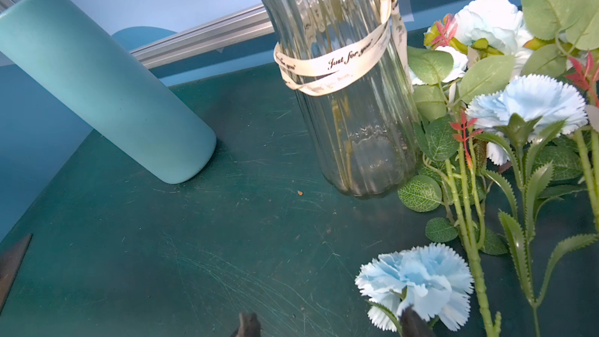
Work out where to send the fingers, relative to themselves, to reach the light blue cylinder vase at <43, 33>. 25.9cm to the left, 10.3cm up and 19.8cm forward
The gripper needs to line up with the blue flower at <428, 271>; what side-to-side move does that take? 6.3cm to the right
would 3cm of forward travel leave the gripper short of the blue flower at <428, 271>
(yes/no) yes
